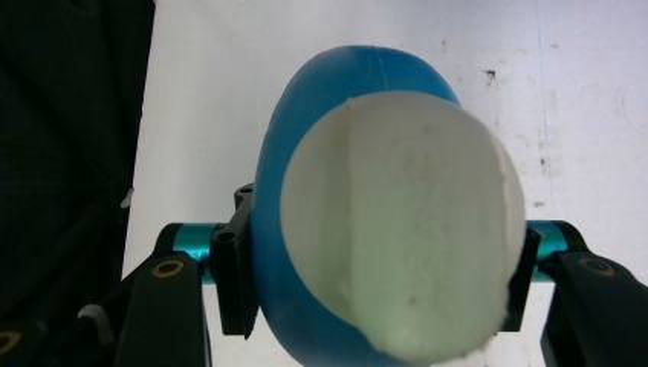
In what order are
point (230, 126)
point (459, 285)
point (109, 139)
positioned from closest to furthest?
point (459, 285), point (230, 126), point (109, 139)

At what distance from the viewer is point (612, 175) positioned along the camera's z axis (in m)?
0.242

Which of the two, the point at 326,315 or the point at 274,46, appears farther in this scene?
the point at 274,46

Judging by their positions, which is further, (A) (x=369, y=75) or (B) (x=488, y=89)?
(B) (x=488, y=89)

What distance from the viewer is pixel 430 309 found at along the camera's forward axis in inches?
2.09

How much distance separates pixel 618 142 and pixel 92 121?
0.414m

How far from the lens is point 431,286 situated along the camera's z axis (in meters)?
0.054

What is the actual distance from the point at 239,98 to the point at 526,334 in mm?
258

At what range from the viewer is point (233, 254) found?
7.5cm

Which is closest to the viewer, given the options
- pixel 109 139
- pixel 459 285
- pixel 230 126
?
pixel 459 285

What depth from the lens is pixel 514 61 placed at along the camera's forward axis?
0.830 ft

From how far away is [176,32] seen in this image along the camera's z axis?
0.250 m

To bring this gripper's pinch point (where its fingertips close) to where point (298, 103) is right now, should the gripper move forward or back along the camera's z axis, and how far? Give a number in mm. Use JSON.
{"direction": "back", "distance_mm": 36}

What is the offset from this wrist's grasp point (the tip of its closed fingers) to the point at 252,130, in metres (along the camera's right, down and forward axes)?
(-0.060, -0.044, 0.127)

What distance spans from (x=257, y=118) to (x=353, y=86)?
0.179 meters

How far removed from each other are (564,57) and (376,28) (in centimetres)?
14.8

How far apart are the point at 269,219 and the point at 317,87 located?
0.031 meters

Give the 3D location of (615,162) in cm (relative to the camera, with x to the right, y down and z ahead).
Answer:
(21.6, -1.5, 24.4)

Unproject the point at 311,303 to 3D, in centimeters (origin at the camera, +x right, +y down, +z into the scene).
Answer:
(-0.3, 2.5, 7.0)

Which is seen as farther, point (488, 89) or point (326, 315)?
point (488, 89)

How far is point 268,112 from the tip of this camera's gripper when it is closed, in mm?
150

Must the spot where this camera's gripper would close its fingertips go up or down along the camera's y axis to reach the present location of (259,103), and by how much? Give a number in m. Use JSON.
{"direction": "up", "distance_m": 0.065}

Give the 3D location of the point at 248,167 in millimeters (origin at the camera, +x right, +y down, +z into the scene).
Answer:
(-53, -11, 235)

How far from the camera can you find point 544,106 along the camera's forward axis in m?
0.249

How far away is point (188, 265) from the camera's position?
70 millimetres

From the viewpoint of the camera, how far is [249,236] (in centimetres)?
8.1

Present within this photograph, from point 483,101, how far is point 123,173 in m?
0.303
